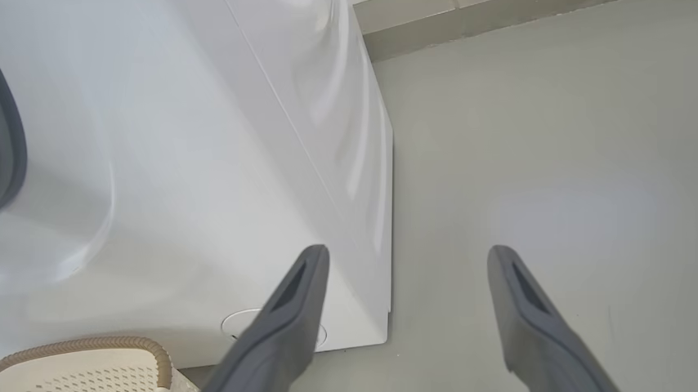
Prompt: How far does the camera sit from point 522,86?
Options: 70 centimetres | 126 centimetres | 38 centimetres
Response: 70 centimetres

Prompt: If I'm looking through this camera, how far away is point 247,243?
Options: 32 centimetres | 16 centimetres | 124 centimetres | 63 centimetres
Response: 32 centimetres

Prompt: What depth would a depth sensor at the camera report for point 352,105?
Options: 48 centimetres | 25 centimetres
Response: 48 centimetres

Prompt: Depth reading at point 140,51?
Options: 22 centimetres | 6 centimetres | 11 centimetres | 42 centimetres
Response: 22 centimetres

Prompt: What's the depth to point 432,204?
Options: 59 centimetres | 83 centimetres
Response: 59 centimetres

